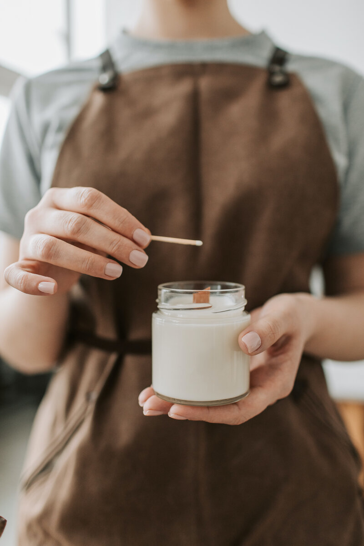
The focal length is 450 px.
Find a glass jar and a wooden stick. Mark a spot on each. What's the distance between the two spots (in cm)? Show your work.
Glass jar: pixel (199, 344), depth: about 32.0 cm
Wooden stick: pixel (176, 240), depth: about 31.5 cm
Gap across the image: about 7.6 cm
Depth gap = 32.0 - 31.5 = 0.5 cm
Total distance = sqrt(gap across the image^2 + depth gap^2) = sqrt(7.6^2 + 0.5^2) = 7.6 cm
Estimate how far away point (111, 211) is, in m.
0.300
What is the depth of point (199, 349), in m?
0.320
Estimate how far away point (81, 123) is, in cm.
43.9
